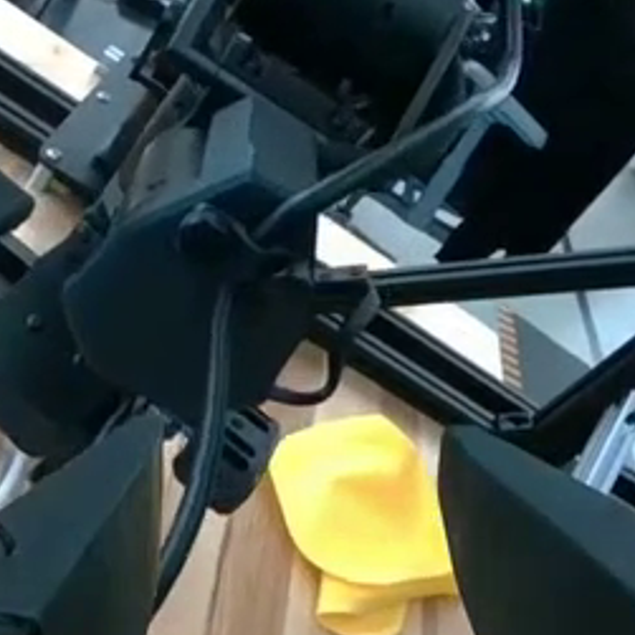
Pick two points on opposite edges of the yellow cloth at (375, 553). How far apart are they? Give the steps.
Physical size ≈ 12.2 cm
Edge pixels: (332, 422), (401, 629)
Size in pixels = sqrt((401 - 332)^2 + (629 - 422)^2) = 218 px
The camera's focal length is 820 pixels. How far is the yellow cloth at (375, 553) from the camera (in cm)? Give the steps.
Distance from the camera = focal length * physical size / size in pixels = 820 * 12.2 / 218 = 45.9 cm
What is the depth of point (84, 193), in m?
0.545
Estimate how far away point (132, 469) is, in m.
0.090
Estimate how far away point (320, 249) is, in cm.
67.8
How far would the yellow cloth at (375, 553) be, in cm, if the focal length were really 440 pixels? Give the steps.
Distance from the camera = focal length * physical size / size in pixels = 440 * 12.2 / 218 = 24.6 cm
